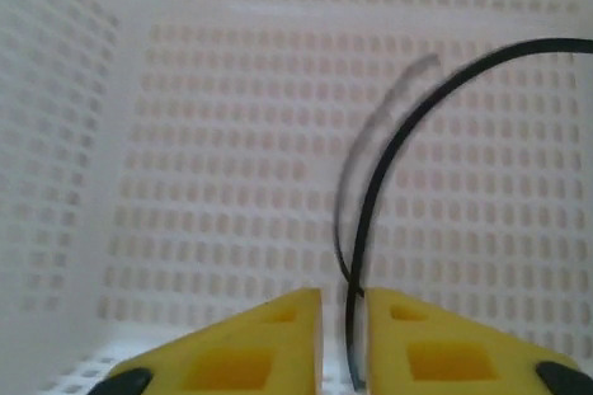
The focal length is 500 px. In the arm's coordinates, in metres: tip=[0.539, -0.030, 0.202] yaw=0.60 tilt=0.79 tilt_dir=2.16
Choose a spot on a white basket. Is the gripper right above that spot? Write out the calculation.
White basket: at (174, 18)
Going straight down, the gripper lands at: (342, 308)
Offset right in the picture ≈ -0.098 m
Offset up in the picture ≈ 0.164 m
Picture right, in the arm's axes = (cos(yaw), sin(yaw)) = (cos(0.60), sin(0.60)) = (0.825, 0.565)
Picture up, in the arm's axes = (-sin(yaw), cos(yaw)) = (-0.565, 0.825)
Move = offset right × picture right + offset up × picture up = -0.098 × (0.825, 0.565) + 0.164 × (-0.565, 0.825) = (-0.174, 0.080) m
Goal = tip + move = (0.539, -0.030) + (-0.174, 0.080) = (0.365, 0.050) m
Distance to move = √((-0.174)² + 0.080²) = 0.192 m
Lined up (within 0.02 m)? 0.192 ≥ 0.02, so no
